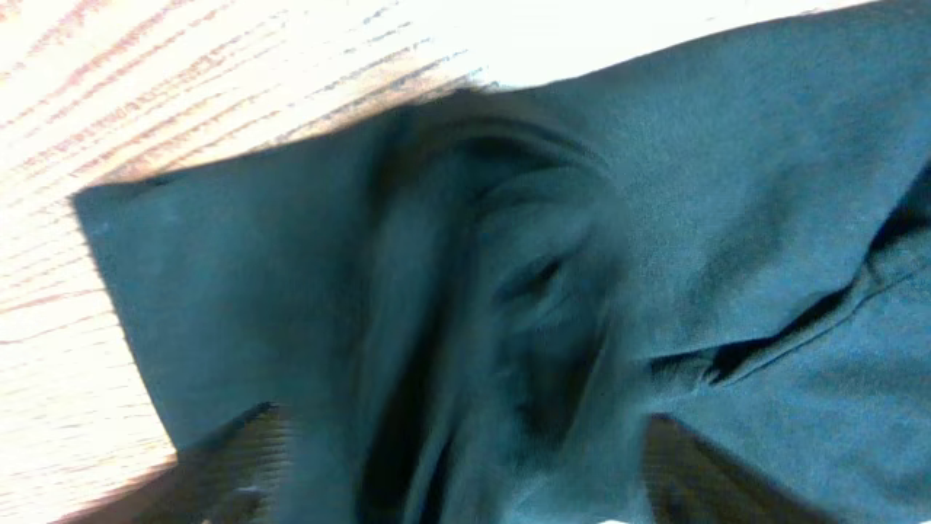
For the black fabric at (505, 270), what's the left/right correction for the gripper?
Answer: 14 mm right
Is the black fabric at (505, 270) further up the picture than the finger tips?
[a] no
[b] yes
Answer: [b]
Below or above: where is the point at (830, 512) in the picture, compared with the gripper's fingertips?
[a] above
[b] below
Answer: [b]
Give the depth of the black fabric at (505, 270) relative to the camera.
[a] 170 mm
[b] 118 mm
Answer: [a]
